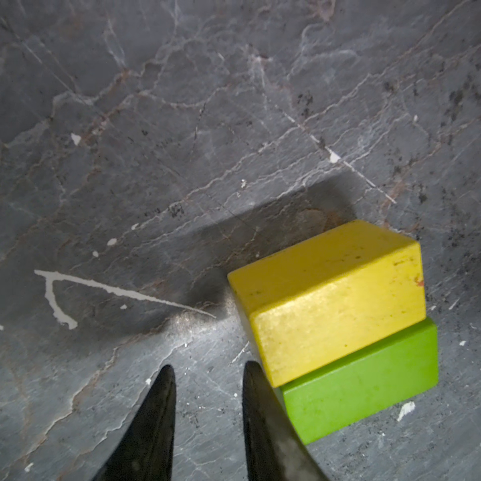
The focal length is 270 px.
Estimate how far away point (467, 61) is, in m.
0.102
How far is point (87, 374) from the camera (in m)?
0.108
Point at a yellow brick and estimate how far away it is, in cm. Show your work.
Position in the image: (334, 293)
Opposite edges: (251, 330), (420, 259)
Apparent span = √((420 - 251)² + (330 - 259)²) = 183 px
True span ≈ 5.8 cm
Depth = focal length · true span / apparent span = 270 · 5.8 / 183 = 8.6 cm
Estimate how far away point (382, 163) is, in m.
0.107
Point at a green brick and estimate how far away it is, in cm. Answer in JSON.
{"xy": [374, 378], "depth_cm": 9.4}
